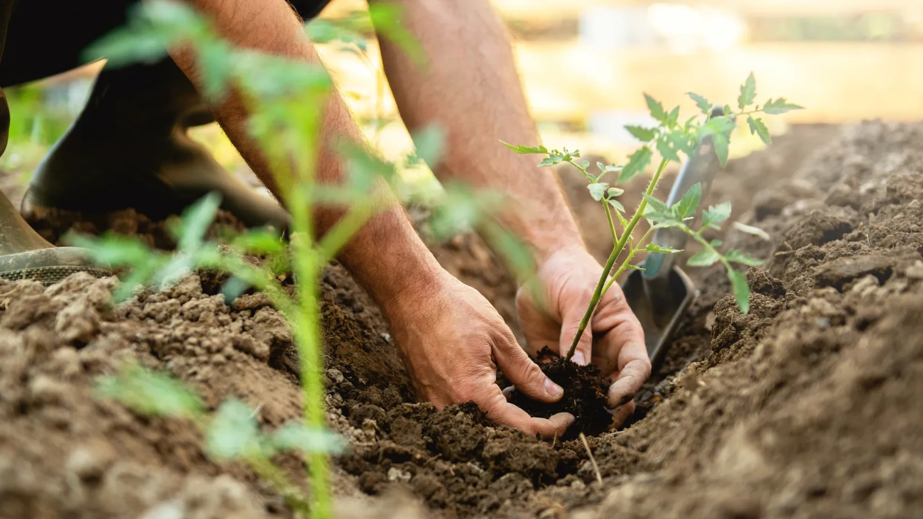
### How much length does the trowel handle @ (681, 186) have? Reply in plain English.
I'd say 16.7 centimetres.

### Do you think the green rubber boot @ (141, 154) or the soil clump @ (574, 397) is closer to the camera? Reply in plain English.
I'd say the soil clump.

### Test: the soil clump @ (574, 397) width greater than 7 centimetres?
No

### To pick up the trowel handle @ (681, 186), how wide is it across? Reply in plain English.
About 2.8 centimetres, judging by the image.

